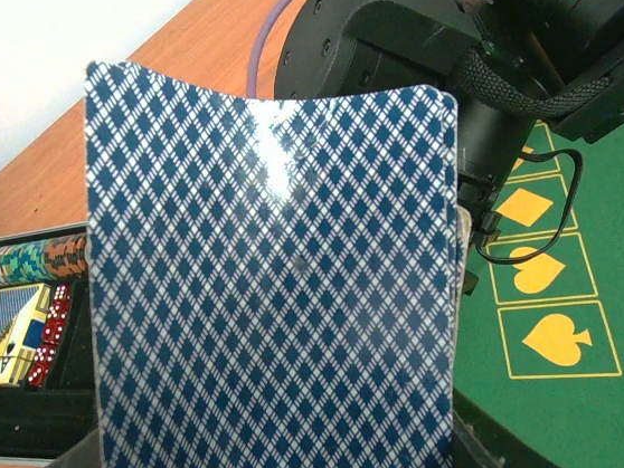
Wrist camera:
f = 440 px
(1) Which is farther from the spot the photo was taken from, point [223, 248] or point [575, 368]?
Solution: point [575, 368]
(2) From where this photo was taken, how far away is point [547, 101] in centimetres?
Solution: 16.9
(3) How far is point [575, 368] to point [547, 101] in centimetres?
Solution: 16.1
